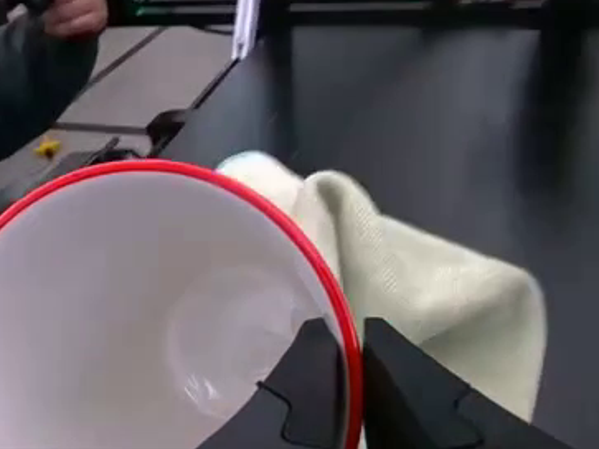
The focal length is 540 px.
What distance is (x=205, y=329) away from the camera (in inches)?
5.69

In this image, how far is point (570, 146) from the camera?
41.9cm

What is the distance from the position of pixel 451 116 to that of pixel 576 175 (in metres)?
0.121

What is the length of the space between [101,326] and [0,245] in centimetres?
3.3

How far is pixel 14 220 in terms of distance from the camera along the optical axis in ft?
0.367

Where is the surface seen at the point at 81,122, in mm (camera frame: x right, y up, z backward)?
(-947, 439, -2327)

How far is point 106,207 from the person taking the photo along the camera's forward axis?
119 mm

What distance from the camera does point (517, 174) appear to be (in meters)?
0.397

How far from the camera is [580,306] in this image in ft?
0.980

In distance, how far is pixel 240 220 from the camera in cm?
11.5

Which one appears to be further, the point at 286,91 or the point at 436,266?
the point at 286,91

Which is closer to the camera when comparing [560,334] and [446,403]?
[446,403]

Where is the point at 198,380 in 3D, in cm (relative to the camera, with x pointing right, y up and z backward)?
(-2.8, -4.3, -14.5)

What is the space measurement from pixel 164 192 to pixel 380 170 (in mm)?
318

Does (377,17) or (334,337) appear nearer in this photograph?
(334,337)

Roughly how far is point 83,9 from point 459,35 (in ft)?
1.449

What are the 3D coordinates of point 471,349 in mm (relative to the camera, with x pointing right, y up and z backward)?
(85, -62, -264)

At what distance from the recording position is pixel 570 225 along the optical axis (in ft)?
1.147

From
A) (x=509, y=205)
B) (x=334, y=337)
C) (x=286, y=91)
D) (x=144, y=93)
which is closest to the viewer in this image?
(x=334, y=337)

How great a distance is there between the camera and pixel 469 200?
0.379m

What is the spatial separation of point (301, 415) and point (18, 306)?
85mm

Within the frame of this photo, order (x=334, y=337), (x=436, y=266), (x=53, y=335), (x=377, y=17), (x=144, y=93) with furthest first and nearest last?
(x=144, y=93)
(x=377, y=17)
(x=436, y=266)
(x=53, y=335)
(x=334, y=337)

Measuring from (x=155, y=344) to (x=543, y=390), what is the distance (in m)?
0.204
